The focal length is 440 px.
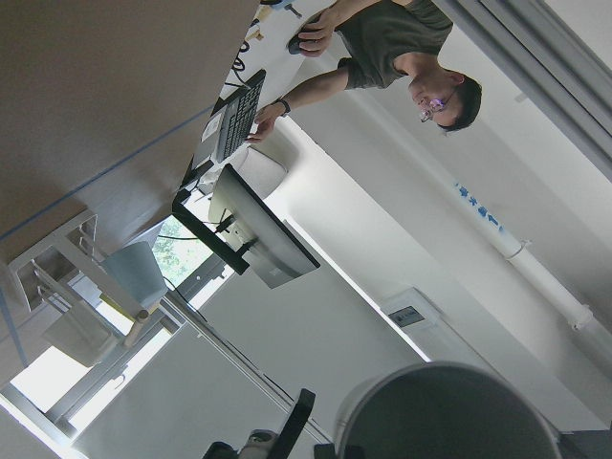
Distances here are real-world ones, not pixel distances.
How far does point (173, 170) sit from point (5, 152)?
1.460 feet

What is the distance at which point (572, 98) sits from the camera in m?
0.421

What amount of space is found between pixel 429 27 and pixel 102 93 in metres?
1.313

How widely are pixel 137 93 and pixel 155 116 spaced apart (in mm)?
87

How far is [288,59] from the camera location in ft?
4.183

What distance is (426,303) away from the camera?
103.52 inches

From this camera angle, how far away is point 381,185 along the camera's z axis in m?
2.435

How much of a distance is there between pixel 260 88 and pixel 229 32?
2.192 feet

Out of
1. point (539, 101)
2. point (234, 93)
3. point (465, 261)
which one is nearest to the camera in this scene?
point (539, 101)

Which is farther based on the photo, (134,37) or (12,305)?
(12,305)

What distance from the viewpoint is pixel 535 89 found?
433 millimetres

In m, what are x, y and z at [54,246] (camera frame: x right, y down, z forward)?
(-0.345, 0.019, 0.609)

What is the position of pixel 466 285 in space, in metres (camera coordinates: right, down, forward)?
(0.869, 0.291, 2.421)

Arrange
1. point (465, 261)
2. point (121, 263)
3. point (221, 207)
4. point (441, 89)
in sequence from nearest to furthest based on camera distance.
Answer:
point (121, 263), point (221, 207), point (441, 89), point (465, 261)

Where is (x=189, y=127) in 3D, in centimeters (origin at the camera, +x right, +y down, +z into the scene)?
(-19.1, -17.1, 72.8)

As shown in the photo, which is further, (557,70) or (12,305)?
(12,305)

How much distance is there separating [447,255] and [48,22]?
2344 mm

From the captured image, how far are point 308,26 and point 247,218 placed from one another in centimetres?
52.7

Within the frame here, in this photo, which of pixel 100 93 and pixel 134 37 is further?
pixel 100 93

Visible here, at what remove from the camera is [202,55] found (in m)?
0.561

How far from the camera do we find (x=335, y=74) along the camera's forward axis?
1683 mm

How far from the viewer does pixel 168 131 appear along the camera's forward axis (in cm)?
67.0

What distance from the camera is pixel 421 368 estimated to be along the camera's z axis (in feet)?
0.683
